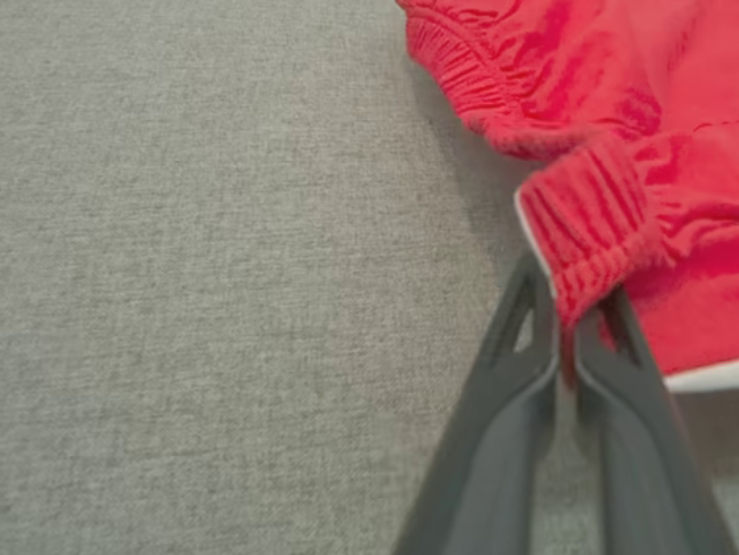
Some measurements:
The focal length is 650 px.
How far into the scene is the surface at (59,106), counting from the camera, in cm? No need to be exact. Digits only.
25
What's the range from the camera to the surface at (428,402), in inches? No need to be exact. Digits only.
6
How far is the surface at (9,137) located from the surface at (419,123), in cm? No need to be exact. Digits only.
13
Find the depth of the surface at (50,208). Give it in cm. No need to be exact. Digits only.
22
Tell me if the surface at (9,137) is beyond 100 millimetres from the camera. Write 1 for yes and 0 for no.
1
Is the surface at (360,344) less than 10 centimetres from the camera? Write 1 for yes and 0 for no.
0
